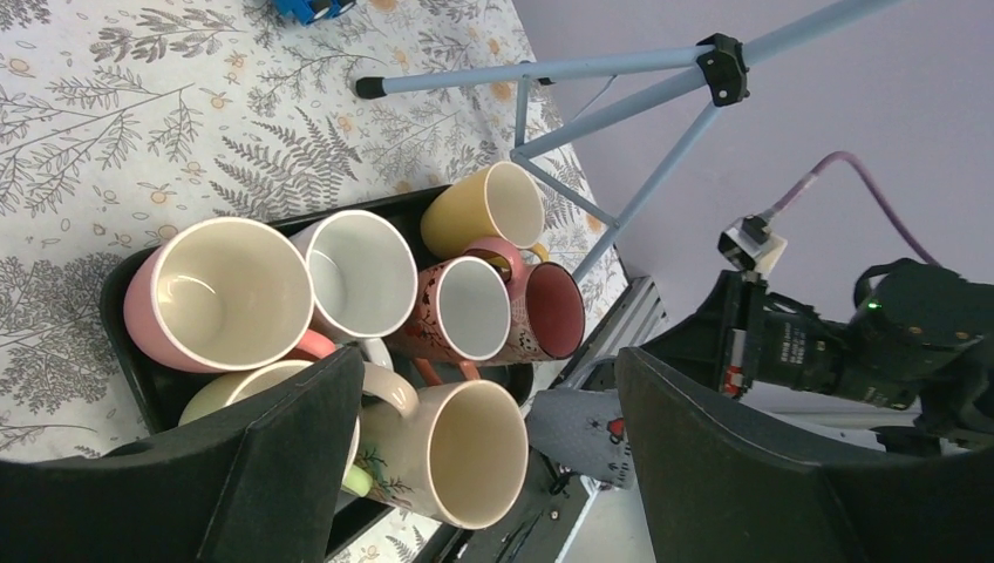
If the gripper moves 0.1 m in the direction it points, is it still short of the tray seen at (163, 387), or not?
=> no
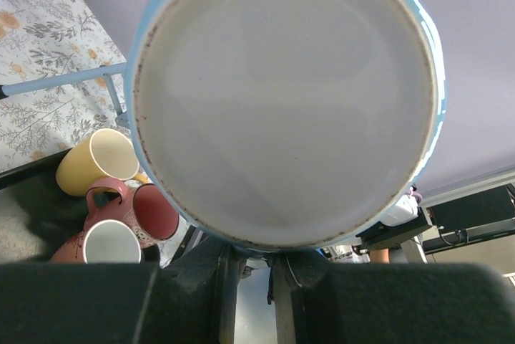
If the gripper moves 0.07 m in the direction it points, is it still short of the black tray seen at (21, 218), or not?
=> yes
